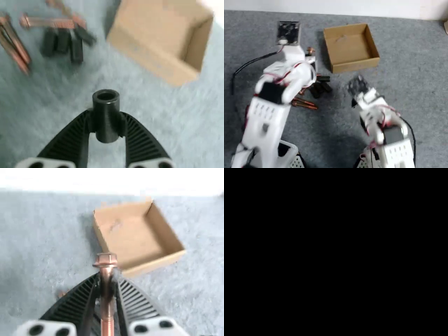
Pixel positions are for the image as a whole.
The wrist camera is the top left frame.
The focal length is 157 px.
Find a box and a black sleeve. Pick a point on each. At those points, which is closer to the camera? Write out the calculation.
Box: at (153, 59), depth: about 25.4 cm
Black sleeve: at (106, 105), depth: about 10.8 cm
Comparison: 10.8 < 25.4
Closer to the camera: black sleeve
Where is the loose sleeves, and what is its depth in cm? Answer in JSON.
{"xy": [63, 42], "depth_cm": 22.7}
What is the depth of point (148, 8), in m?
0.32
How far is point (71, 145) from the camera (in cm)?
8.8
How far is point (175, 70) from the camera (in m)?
0.25
